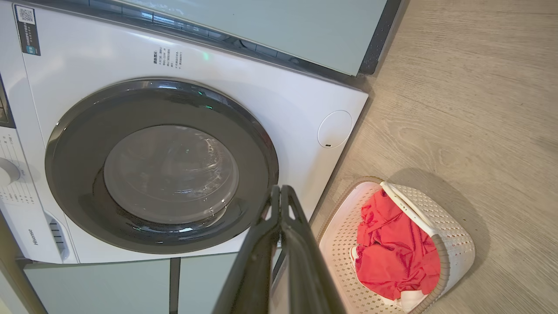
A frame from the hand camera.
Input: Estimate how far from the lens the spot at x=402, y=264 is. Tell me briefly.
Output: The camera sees the spot at x=402, y=264 at a depth of 40.3 cm.
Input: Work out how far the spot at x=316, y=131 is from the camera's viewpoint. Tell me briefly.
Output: The camera is separated from the spot at x=316, y=131 by 57.8 cm.
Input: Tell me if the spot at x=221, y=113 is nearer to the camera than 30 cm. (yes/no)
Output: No
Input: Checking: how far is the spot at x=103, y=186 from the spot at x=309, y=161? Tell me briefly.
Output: The spot at x=309, y=161 lies at a distance from the spot at x=103, y=186 of about 50.9 cm.
